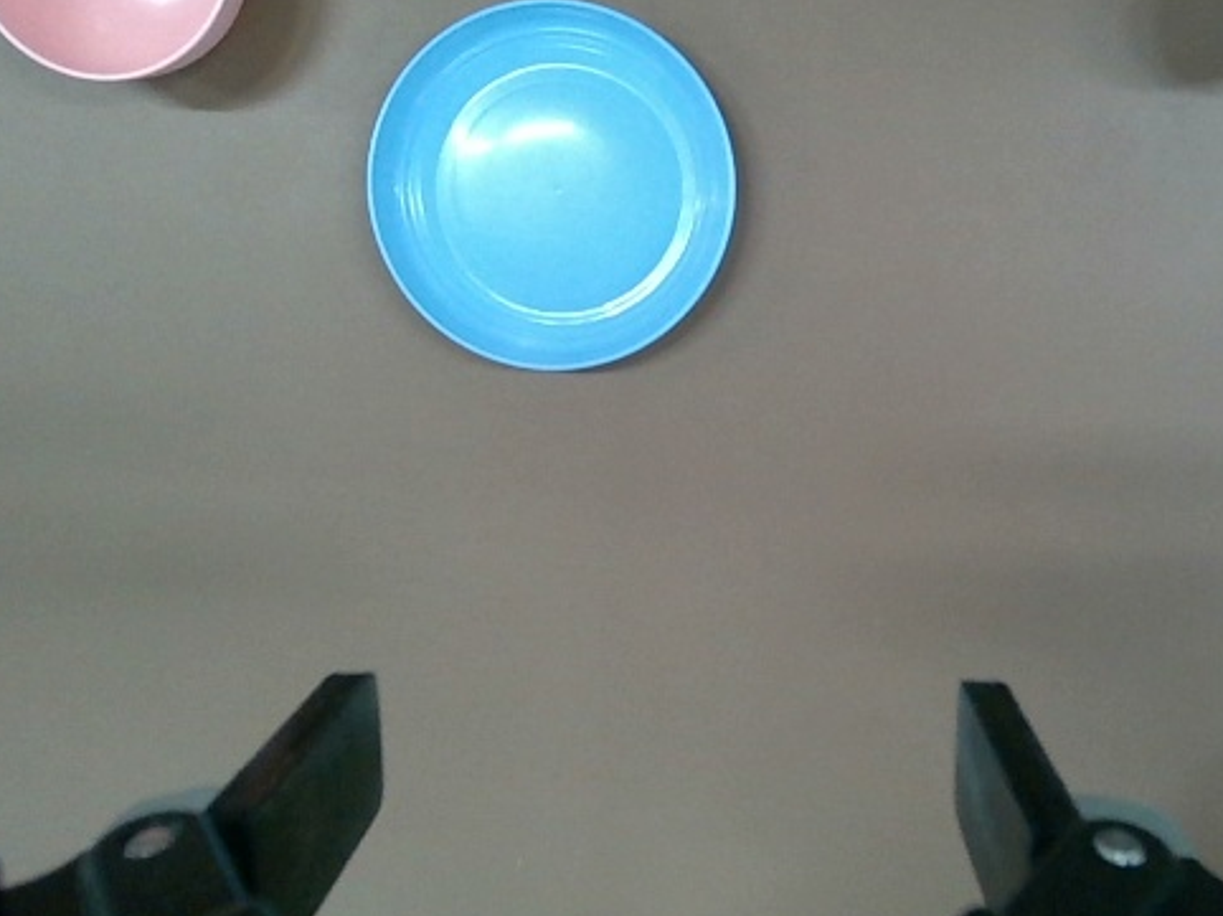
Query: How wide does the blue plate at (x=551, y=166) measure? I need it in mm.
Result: 199mm.
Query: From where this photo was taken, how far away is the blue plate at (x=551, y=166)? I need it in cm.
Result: 54.5cm.
